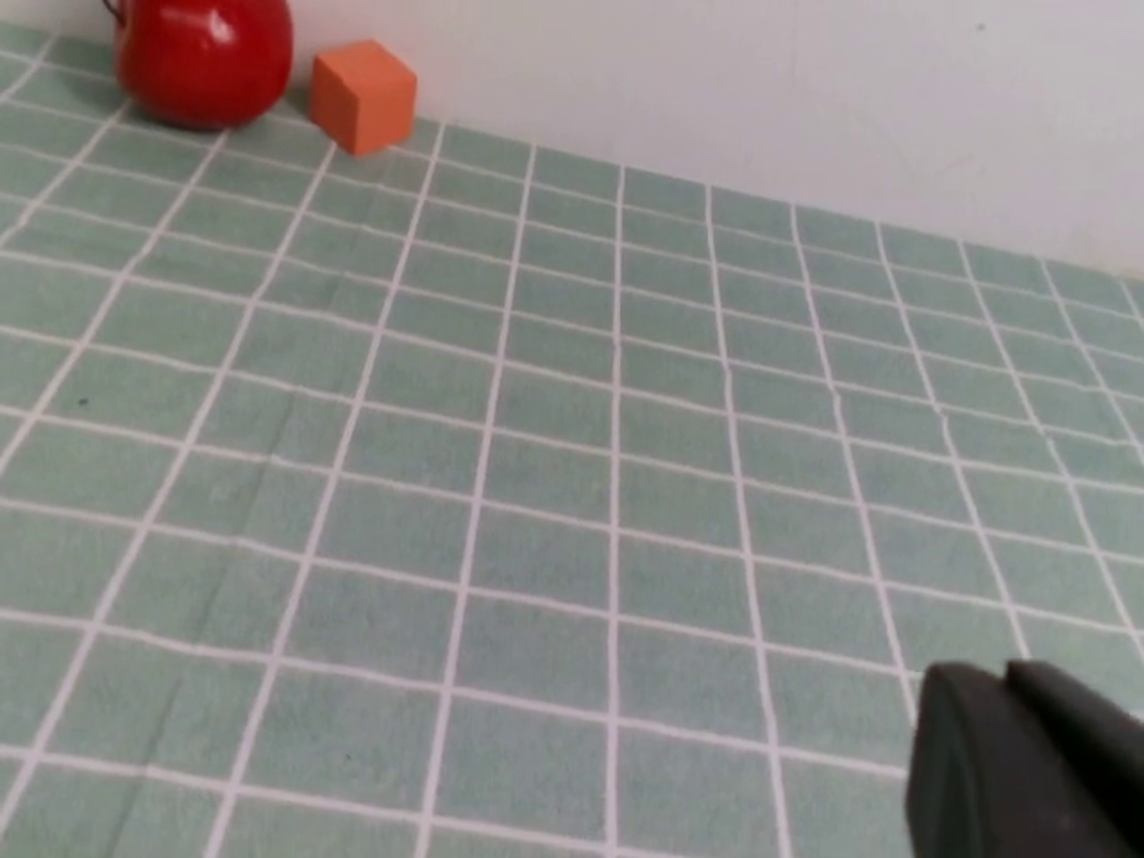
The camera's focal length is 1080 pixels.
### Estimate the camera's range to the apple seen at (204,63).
Its depth is about 47.1 cm.

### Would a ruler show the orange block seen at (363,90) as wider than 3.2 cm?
Yes.

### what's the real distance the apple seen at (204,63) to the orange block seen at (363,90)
Straight line: 7.3 cm.

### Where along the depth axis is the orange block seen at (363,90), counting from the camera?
Maybe 50.9 cm.

